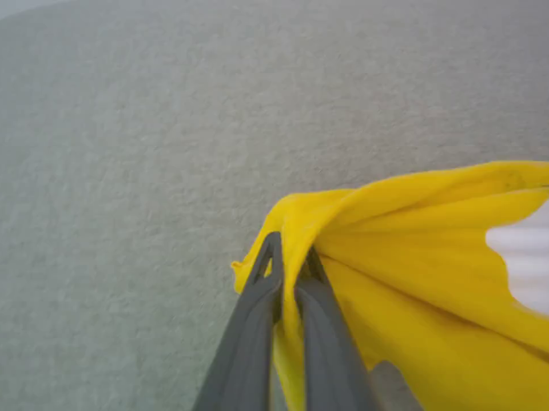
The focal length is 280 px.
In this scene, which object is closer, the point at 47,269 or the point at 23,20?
the point at 47,269

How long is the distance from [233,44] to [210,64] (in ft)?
0.092

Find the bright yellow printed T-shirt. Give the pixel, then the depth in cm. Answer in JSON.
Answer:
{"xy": [448, 320], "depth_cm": 10.5}

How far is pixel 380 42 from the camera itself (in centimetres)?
20.3

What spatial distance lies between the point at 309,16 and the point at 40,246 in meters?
0.244

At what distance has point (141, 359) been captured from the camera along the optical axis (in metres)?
0.123

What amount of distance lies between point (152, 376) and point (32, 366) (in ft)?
0.182

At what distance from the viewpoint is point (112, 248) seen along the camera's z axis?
14.4 centimetres

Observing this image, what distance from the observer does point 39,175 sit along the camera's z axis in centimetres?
16.8

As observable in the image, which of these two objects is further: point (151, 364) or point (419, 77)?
point (419, 77)

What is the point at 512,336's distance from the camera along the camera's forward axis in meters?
0.099

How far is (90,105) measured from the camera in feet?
0.627

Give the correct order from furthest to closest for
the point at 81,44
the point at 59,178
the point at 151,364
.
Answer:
the point at 81,44
the point at 59,178
the point at 151,364

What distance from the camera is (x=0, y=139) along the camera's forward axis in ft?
0.612

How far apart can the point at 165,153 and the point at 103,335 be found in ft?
0.313

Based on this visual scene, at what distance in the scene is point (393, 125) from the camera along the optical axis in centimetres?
16.3

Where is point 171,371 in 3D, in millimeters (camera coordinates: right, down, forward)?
(-43, 69, 120)

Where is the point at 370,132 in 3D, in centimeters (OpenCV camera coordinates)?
(5.7, -4.3, 16.1)
